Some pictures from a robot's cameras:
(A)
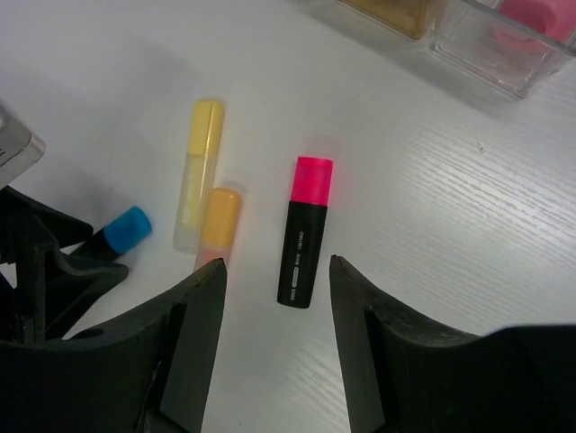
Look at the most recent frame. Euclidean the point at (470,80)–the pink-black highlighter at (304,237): 6.1 inches
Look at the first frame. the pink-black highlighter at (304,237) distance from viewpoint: 9.6 inches
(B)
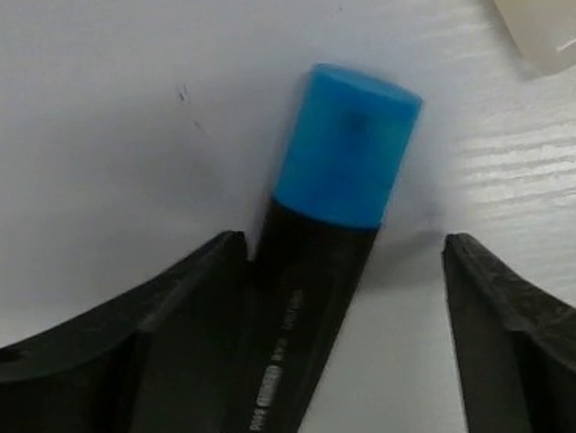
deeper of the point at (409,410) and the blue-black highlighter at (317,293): The point at (409,410)
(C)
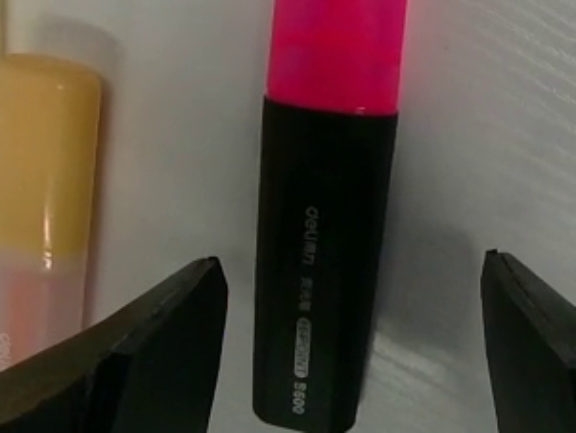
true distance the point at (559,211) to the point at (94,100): 4.0 inches
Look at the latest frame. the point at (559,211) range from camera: 6.0 inches
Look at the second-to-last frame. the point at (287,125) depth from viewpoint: 5.8 inches
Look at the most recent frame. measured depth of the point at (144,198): 7.1 inches
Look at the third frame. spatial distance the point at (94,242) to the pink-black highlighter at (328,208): 2.5 inches
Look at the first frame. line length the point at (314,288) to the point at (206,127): 5.7 inches
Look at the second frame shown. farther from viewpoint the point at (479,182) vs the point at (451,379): The point at (451,379)
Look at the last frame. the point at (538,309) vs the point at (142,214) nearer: The point at (538,309)
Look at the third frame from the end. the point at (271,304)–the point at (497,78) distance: 8.7 inches
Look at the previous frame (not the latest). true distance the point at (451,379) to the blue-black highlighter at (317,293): 2.1 inches
